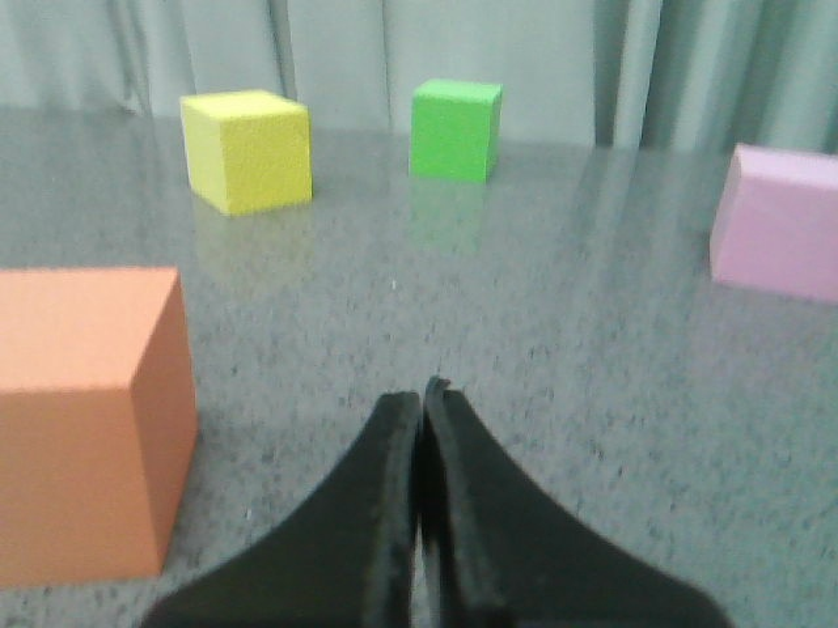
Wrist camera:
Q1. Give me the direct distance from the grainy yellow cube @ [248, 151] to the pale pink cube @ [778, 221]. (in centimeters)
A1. 30.2 cm.

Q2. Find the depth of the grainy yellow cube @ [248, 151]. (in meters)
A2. 0.398 m.

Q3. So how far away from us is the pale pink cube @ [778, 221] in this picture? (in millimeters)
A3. 333 mm.

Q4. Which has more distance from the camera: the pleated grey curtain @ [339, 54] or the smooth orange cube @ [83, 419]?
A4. The pleated grey curtain.

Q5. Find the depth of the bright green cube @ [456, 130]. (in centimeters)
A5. 48.0 cm.

